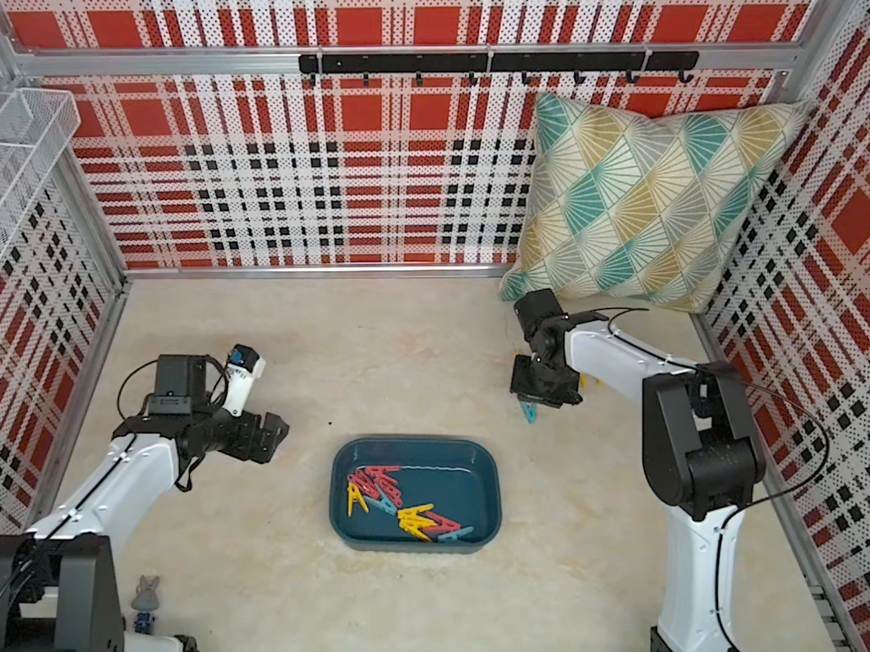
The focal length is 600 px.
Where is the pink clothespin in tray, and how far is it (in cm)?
(374, 480), 93.6 cm
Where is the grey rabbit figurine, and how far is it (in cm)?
(145, 599), 81.4 cm
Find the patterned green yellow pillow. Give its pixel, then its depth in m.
(629, 208), 0.964 m
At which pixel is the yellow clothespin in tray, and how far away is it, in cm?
(412, 520), 89.7 cm
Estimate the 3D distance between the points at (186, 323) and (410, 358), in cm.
43.7
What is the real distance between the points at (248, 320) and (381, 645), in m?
0.629
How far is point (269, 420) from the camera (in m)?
0.823
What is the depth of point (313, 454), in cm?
98.2
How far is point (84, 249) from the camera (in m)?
1.169
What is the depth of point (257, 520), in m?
0.909
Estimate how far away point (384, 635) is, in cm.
80.4
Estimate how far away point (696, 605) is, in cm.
61.9
